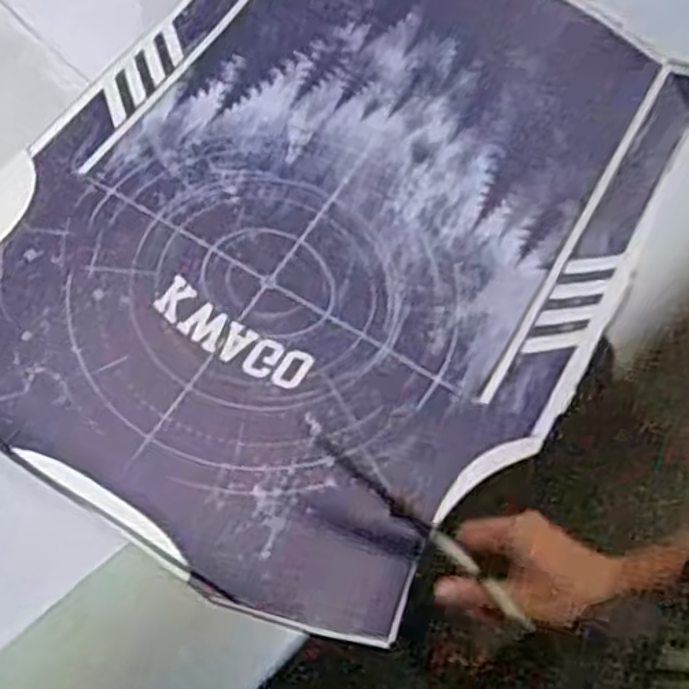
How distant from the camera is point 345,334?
737 millimetres

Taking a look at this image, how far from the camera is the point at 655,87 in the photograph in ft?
3.063

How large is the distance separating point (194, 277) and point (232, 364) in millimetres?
85

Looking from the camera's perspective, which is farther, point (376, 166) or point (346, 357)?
point (376, 166)

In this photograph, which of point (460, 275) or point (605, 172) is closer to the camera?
point (460, 275)

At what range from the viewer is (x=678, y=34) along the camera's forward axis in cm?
135.6

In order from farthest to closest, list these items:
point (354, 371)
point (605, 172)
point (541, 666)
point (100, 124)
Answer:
1. point (605, 172)
2. point (100, 124)
3. point (354, 371)
4. point (541, 666)

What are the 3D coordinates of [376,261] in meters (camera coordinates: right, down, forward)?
(0.027, -0.072, 0.779)

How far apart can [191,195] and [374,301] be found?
0.187 m

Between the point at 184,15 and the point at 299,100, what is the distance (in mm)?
149

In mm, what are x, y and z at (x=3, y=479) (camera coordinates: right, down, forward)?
(-252, 100, 630)

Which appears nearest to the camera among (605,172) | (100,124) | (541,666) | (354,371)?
(541,666)

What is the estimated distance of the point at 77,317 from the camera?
697mm

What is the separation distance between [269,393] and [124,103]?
32.2 centimetres

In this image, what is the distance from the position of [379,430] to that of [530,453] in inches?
4.64

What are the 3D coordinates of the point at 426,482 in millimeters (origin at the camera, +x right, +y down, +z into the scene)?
(61, 104, 681)

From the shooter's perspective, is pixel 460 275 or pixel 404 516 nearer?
pixel 404 516

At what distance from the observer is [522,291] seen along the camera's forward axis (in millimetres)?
785

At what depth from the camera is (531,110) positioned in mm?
882

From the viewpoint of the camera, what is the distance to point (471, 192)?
82.0cm

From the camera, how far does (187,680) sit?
0.610 m

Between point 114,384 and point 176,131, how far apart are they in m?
0.265

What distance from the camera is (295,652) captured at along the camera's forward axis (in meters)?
0.617
